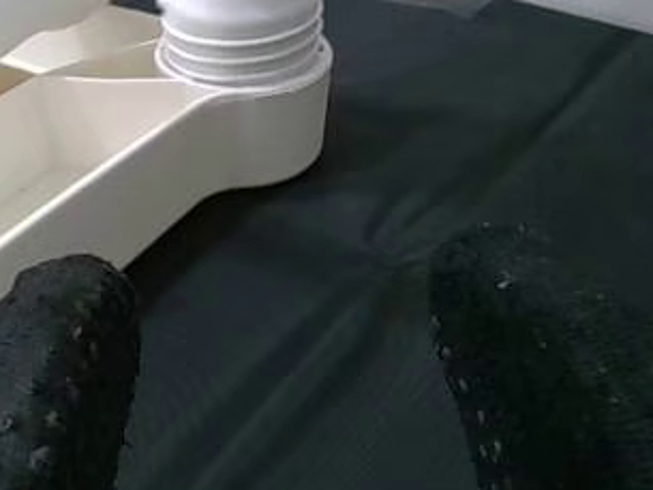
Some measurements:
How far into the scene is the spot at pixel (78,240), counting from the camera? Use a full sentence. The distance from the camera to the spot at pixel (78,240) is 24.0 cm.
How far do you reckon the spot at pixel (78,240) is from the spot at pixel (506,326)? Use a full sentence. The real-world distance between the spot at pixel (78,240) and the spot at pixel (506,326) is approximately 17.9 cm.
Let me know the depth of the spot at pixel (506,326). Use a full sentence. The spot at pixel (506,326) is at a depth of 8.4 cm.
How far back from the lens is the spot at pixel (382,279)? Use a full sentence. The spot at pixel (382,279) lies at roughly 28.3 cm from the camera.
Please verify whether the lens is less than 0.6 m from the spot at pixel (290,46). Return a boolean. true
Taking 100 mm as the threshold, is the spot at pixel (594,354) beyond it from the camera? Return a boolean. false
